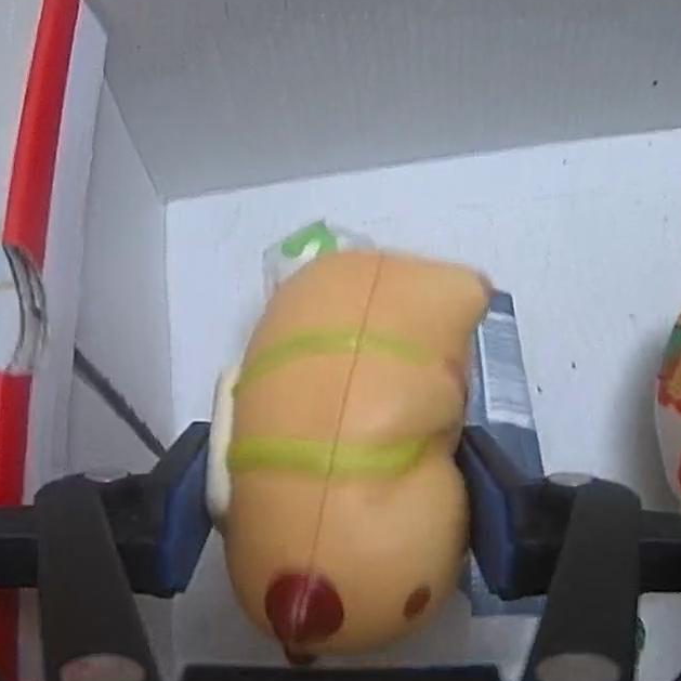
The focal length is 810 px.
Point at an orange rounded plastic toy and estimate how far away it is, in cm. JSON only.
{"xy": [339, 507], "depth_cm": 12.1}
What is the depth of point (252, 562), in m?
0.123
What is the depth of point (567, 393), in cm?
23.3
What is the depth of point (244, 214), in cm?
27.9
